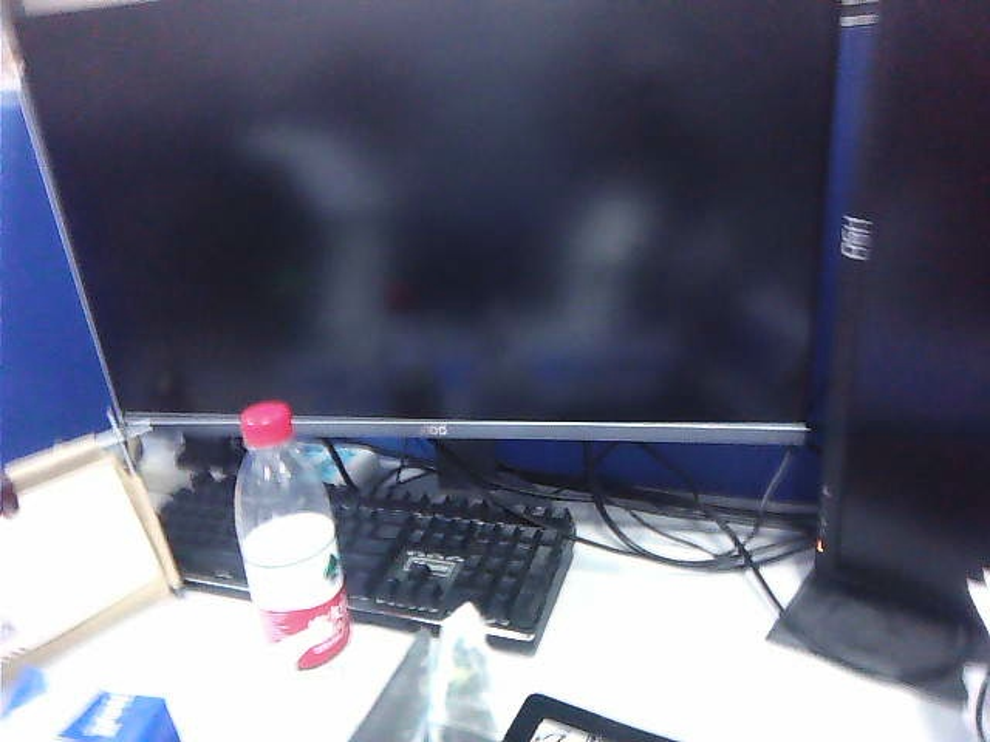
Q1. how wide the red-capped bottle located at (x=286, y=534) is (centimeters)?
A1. 6.3

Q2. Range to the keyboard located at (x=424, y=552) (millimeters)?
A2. 617

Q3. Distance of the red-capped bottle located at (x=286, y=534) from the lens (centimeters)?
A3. 47.4

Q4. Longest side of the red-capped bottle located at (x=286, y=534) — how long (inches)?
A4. 7.7

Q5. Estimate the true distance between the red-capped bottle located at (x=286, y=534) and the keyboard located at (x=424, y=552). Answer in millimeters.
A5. 170

